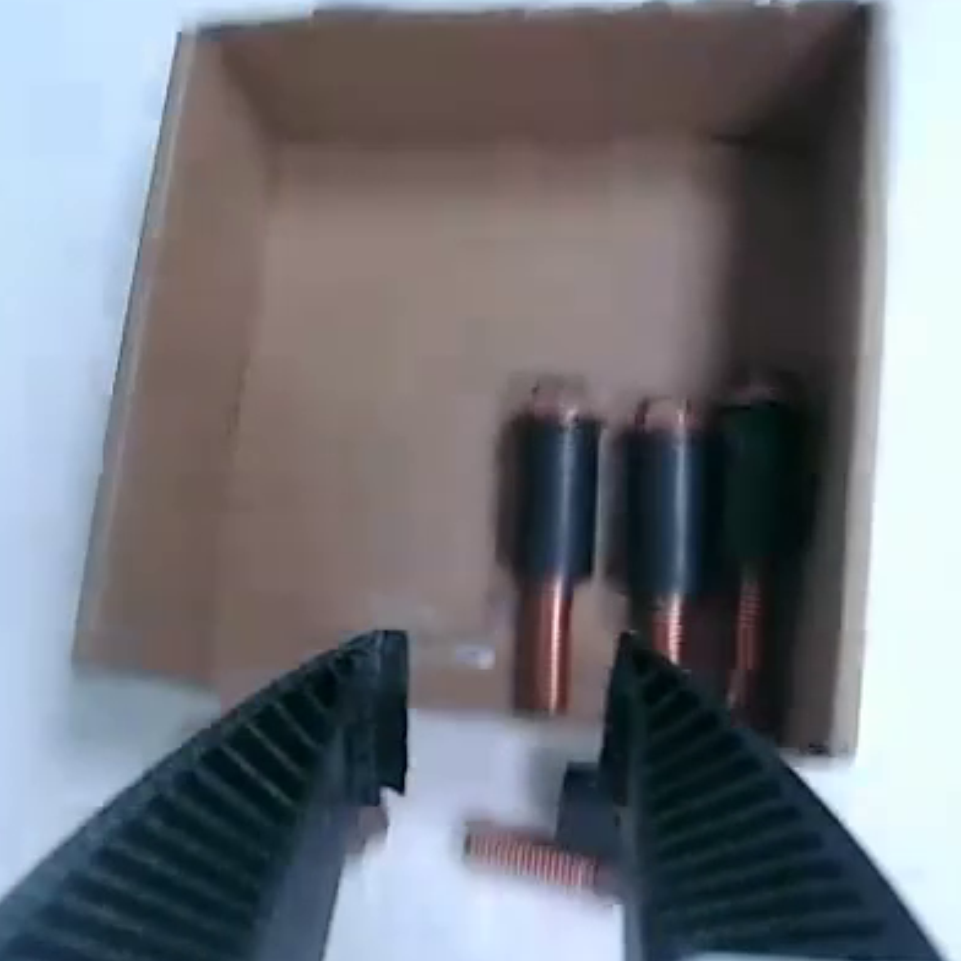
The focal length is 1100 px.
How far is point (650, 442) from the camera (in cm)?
23.9
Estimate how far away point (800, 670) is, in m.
0.217
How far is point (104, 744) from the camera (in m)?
0.271
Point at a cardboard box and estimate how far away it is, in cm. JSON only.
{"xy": [415, 212], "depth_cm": 28.2}
